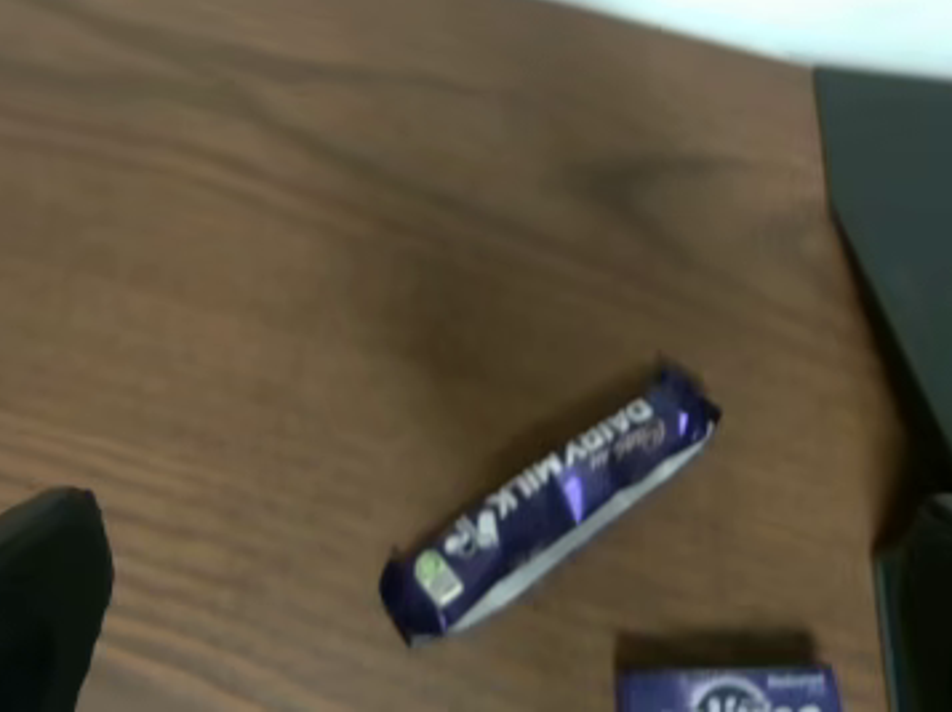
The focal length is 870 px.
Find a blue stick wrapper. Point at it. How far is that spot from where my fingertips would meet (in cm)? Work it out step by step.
Where the fingertips would meet: pixel (489, 539), depth ≈ 9.5 cm
Blue stick wrapper: pixel (446, 582), depth ≈ 30.4 cm
Forward = object depth − fingertip depth = 30.4 − 9.5 = 20.9 cm
Right of the fingertips ≈ -1.7 cm
Down from the fingertips ≈ 8.9 cm
Distance = √(forward² + right² + down²) = √(20.9² + (-1.7)² + 8.9²) = 22.8 cm
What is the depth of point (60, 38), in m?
0.42
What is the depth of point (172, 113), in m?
0.41
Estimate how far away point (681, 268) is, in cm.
39.6
